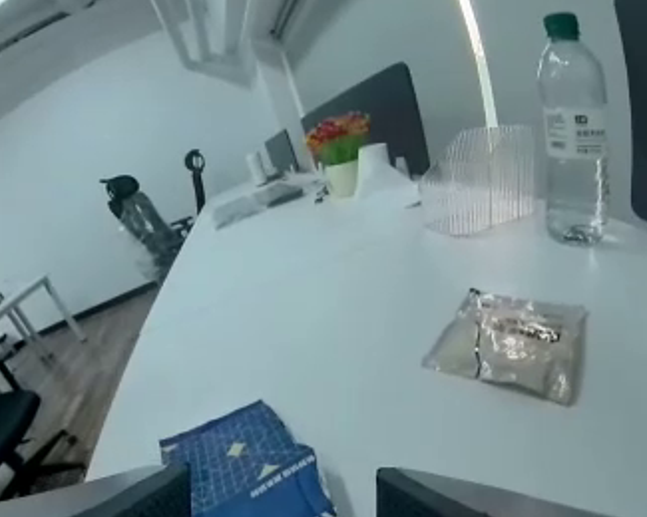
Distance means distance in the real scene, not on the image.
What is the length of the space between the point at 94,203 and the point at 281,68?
2.221m

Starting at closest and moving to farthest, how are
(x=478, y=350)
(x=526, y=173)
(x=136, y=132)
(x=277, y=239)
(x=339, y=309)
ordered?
(x=478, y=350), (x=339, y=309), (x=526, y=173), (x=277, y=239), (x=136, y=132)

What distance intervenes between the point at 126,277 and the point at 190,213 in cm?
102.2

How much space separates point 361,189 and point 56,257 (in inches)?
138.64

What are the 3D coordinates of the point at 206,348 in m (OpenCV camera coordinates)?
(-0.112, 0.085, 0.265)

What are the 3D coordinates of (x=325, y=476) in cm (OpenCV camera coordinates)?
(0.4, 10.8, 12.6)

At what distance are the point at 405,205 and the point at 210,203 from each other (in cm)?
168.6

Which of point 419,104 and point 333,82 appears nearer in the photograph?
point 419,104

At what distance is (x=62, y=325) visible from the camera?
279.3 cm

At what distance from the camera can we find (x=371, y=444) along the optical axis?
13.9 centimetres

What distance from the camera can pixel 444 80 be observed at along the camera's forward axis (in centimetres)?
87.9

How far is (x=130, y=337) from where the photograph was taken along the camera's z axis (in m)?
2.088

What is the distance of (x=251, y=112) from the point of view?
2934 mm

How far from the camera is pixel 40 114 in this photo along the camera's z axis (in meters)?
2.235

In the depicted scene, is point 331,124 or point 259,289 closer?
point 259,289

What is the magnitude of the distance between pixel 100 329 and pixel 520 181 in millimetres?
3292

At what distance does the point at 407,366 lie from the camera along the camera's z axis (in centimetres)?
18.8

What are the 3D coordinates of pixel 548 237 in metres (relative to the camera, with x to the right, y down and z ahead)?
(0.247, -0.032, 0.306)

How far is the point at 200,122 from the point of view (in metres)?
2.803

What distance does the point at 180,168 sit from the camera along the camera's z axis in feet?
9.294

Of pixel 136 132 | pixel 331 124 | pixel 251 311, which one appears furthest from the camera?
pixel 136 132

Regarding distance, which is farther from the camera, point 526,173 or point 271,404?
point 526,173

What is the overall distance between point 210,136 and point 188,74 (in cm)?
66.8
